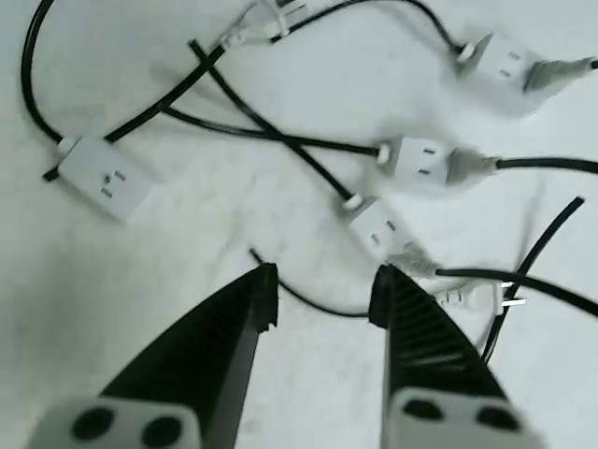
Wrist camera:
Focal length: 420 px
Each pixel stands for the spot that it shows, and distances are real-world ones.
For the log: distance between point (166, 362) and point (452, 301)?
It's about 20.7 cm.
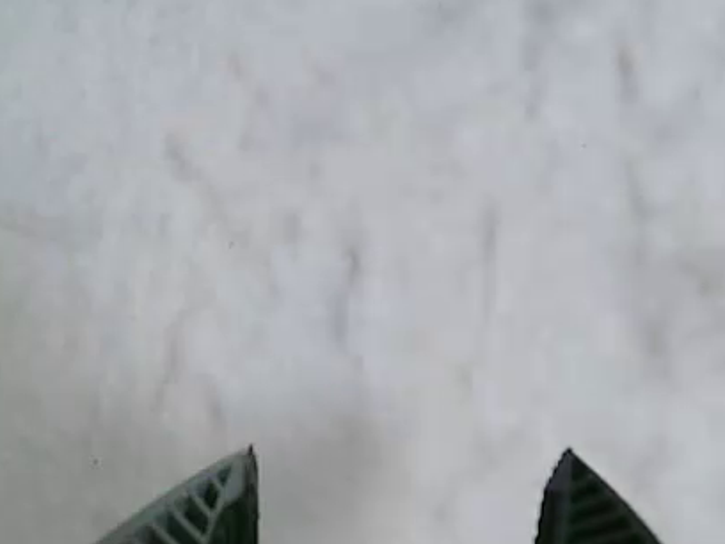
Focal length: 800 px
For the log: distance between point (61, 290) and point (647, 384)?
It's about 13.7 cm.
